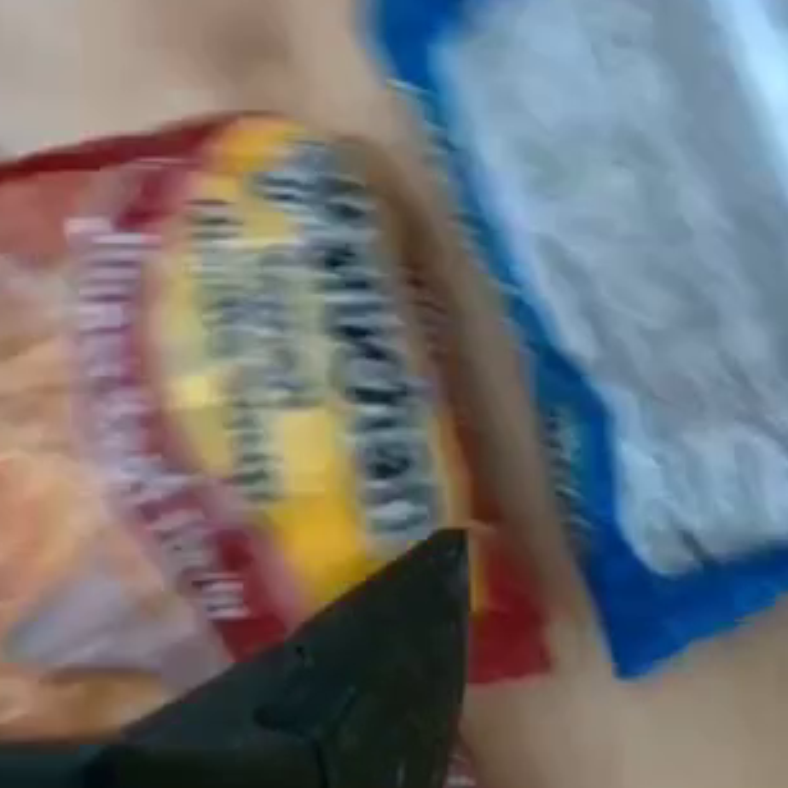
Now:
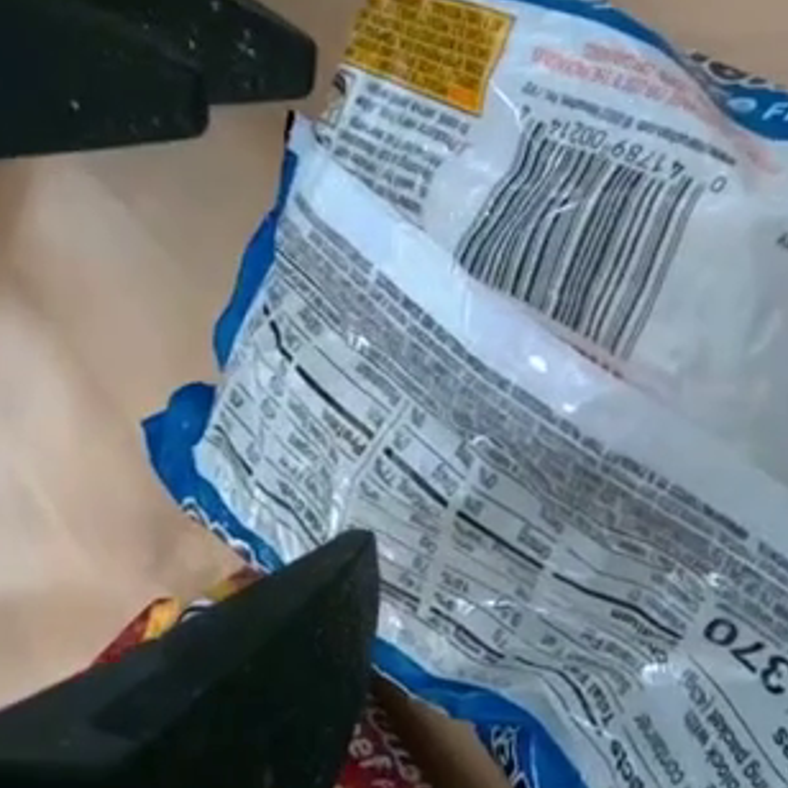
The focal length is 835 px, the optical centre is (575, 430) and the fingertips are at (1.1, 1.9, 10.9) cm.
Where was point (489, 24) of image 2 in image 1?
out of view
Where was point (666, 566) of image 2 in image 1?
out of view
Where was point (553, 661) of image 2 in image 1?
[651, 382]
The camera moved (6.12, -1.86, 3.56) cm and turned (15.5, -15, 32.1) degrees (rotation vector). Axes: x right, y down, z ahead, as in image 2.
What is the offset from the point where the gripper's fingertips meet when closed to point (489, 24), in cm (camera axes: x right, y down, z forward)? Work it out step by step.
Same point in image 1: out of view, so can't triangulate
Depth ~ 10.5 cm
Right of the camera = (x - centre x) * depth / focal length = (489 - 575) * 10.5 / 835 = -1.1 cm
Down from the camera = (y - centre y) * depth / focal length = (24 - 430) * 10.5 / 835 = -5.1 cm
Offset = (right, down, depth) - fingertips = (-1.1, -5.1, 10.5) - (1.1, 1.9, 10.9) = (-2.2, -7.0, -0.4) cm
Would closing now pinch that exact spot? no
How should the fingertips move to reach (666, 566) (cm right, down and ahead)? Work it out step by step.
Same point in image 1: out of view, so can't triangulate
Depth ~ 9.0 cm
Right of the camera = (x - centre x) * depth / focal length = (666 - 575) * 9.0 / 835 = 1.0 cm
Down from the camera = (y - centre y) * depth / focal length = (566 - 430) * 9.0 / 835 = 1.5 cm
Offset = (right, down, depth) - fingertips = (1.0, 1.5, 9.0) - (1.1, 1.9, 10.9) = (-0.1, -0.4, -1.9) cm
Would closing now pinch that exact spot? maybe
